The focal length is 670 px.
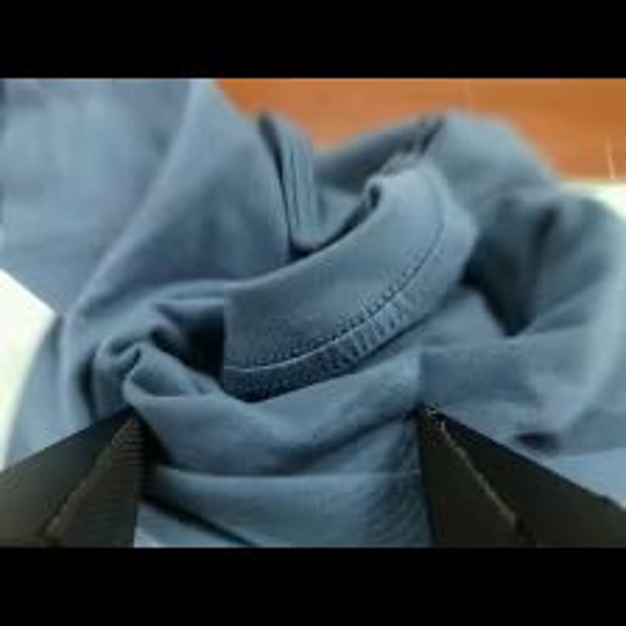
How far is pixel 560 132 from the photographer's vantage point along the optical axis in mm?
275

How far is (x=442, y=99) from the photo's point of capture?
0.879ft
